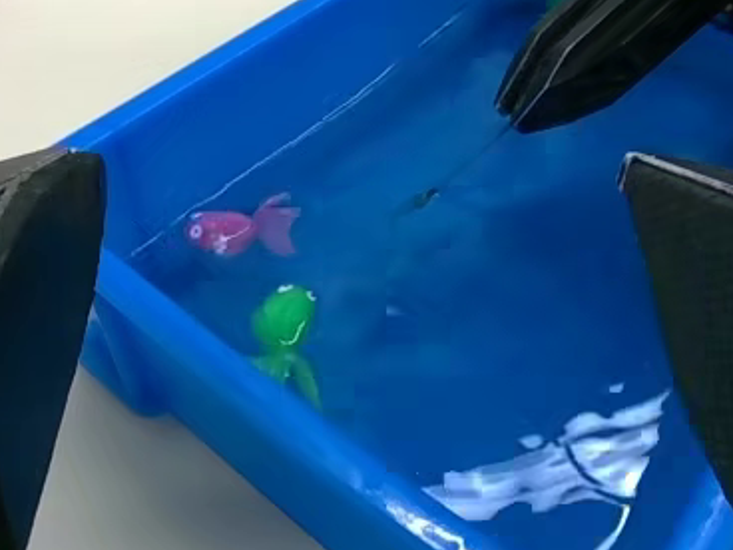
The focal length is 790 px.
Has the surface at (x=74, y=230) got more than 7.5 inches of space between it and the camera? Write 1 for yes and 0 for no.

0

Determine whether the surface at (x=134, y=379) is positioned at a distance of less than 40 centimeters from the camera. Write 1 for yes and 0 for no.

1

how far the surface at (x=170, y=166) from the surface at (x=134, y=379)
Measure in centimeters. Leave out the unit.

7.1

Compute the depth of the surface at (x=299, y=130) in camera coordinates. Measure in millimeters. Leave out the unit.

290

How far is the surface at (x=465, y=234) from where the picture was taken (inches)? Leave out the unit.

10.6

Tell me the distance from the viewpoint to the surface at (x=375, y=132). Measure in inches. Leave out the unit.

12.0

